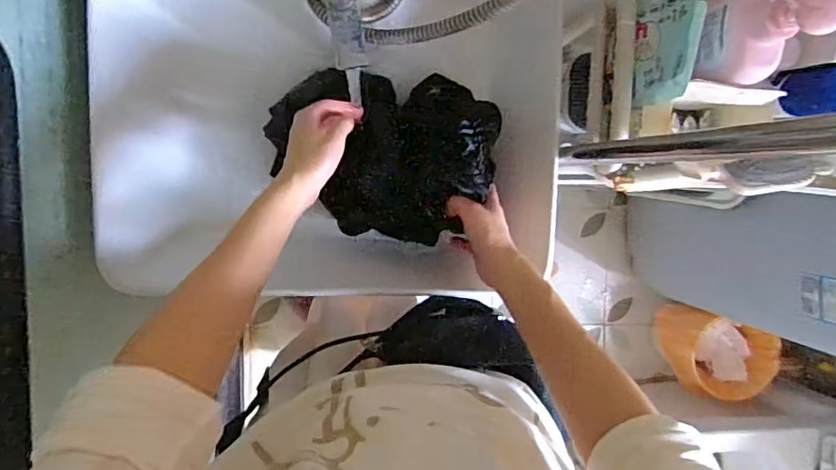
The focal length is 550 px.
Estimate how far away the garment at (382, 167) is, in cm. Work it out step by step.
Edge pixels: (262, 129), (500, 129)
True size ≈ 24.4 cm
Size in the image = 500 − 262 = 238 px
Distance from the camera = focal length × true size ÷ size in the image = 550 × 24.4 ÷ 238 = 56.4 cm
